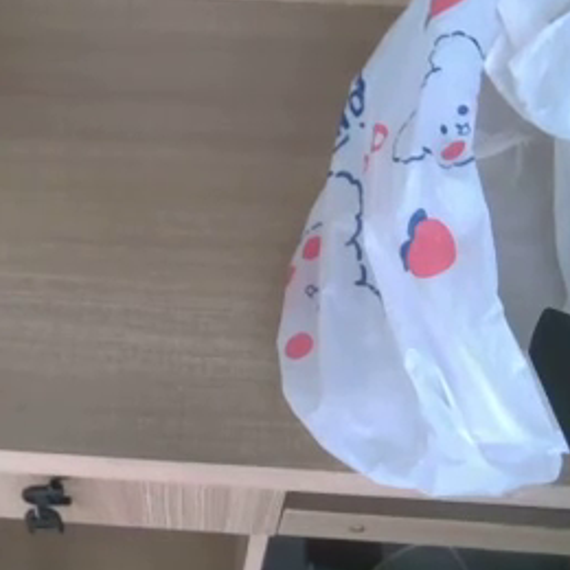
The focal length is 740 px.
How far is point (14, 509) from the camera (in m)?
0.483
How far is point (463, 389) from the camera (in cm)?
31.5
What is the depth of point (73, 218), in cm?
50.3
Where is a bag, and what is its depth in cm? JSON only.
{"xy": [520, 75], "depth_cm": 45.7}
